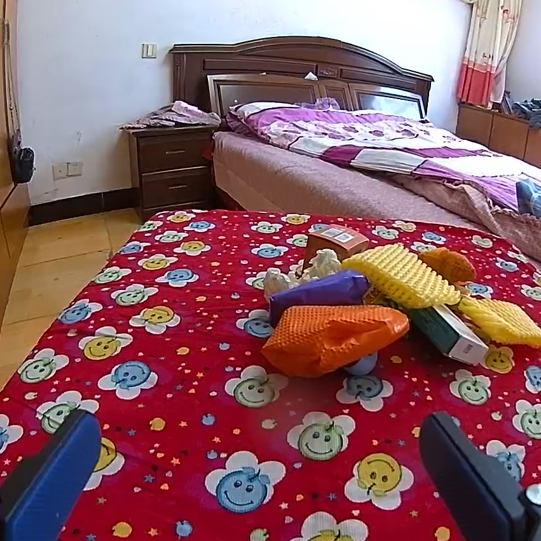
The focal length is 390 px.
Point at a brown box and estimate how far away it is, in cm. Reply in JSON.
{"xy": [334, 242], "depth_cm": 34.1}
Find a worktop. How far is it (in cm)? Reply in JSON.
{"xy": [267, 487], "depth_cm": 18.9}
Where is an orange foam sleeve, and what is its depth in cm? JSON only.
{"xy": [331, 337], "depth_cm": 23.7}
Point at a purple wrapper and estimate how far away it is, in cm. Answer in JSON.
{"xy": [318, 293], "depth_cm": 27.6}
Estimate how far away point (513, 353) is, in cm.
29.4
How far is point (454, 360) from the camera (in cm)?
28.6
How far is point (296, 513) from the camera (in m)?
0.175
